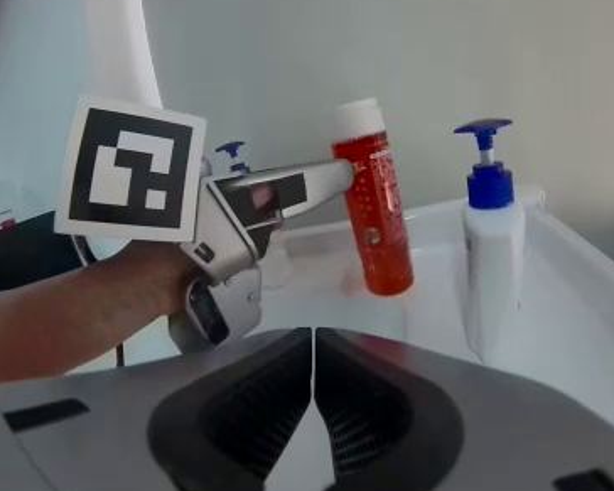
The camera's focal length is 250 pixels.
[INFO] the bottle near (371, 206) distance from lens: 9 in
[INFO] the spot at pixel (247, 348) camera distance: 3 in
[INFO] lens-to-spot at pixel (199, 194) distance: 5 in
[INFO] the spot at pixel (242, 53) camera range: 17 in
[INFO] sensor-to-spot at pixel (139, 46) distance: 18 in
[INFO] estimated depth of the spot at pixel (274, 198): 6 in
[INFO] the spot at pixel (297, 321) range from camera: 12 in
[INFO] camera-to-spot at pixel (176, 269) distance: 6 in
